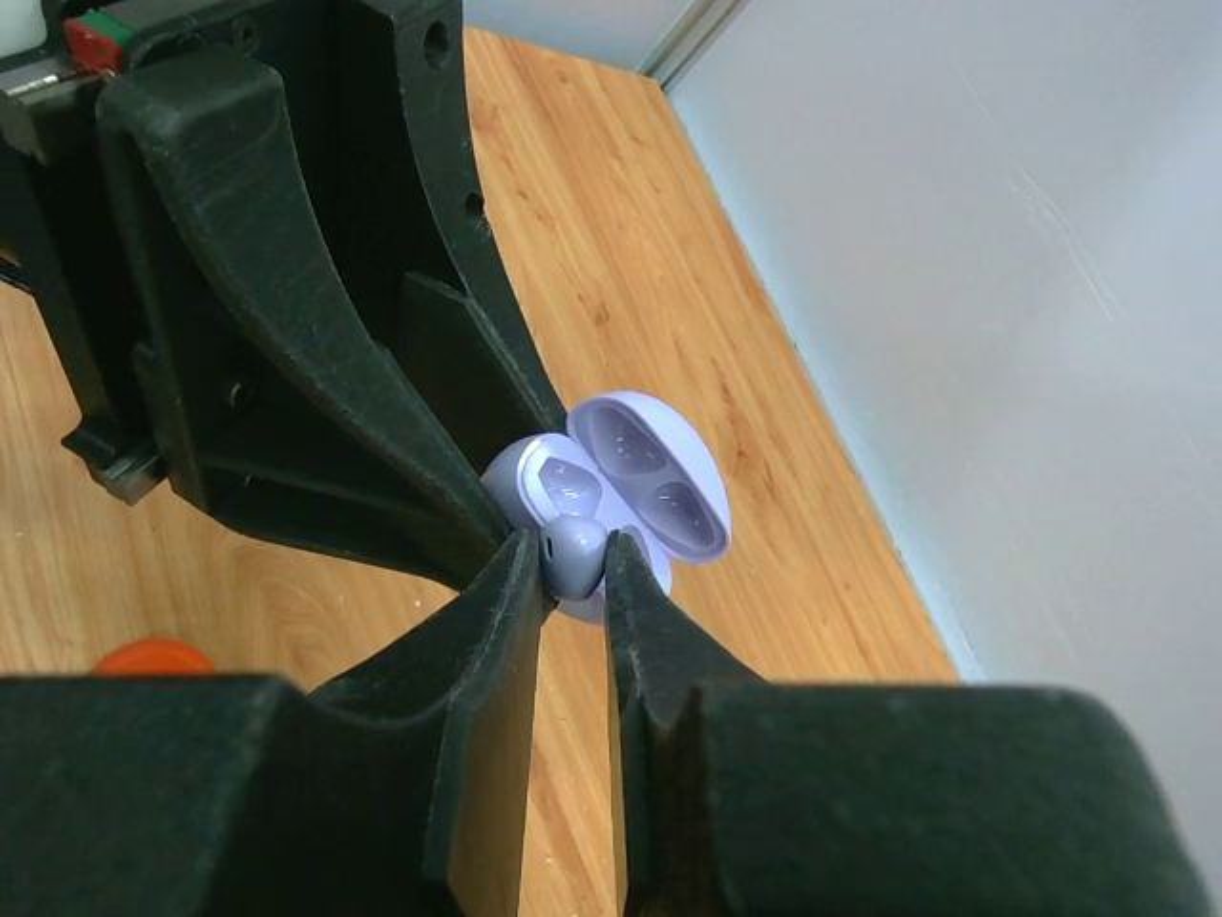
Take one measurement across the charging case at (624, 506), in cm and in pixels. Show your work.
Physical size ≈ 4.2 cm
Opposite edges: (567, 424), (671, 573)
Apparent size = √((671 − 567)² + (573 − 424)²) = 182 px
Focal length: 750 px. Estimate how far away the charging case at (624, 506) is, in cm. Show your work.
Depth = focal length × physical size / apparent size = 750 × 4.2 / 182 = 17.3 cm
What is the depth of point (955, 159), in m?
0.634
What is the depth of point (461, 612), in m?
0.101
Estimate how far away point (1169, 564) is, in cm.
56.9
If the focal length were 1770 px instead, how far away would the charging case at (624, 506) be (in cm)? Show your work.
Depth = focal length × physical size / apparent size = 1770 × 4.2 / 182 = 40.8 cm
